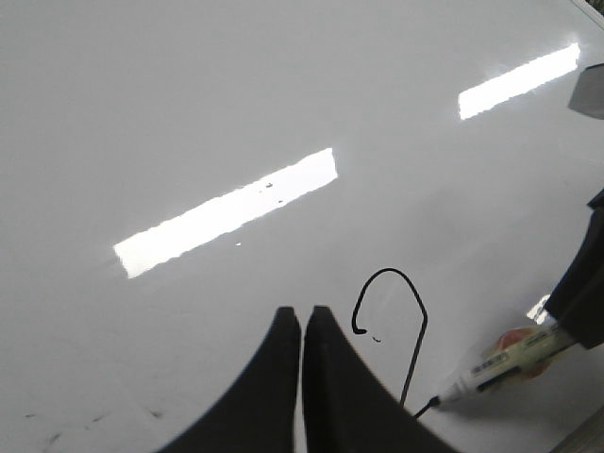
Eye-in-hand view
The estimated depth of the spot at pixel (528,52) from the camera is 49.7 centimeters.
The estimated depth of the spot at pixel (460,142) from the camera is 41.2 centimeters.
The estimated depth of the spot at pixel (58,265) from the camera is 28.9 centimeters.
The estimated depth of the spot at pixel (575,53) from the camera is 51.3 centimeters.
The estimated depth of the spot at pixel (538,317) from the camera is 33.9 centimeters.
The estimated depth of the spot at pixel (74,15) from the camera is 39.6 centimeters.
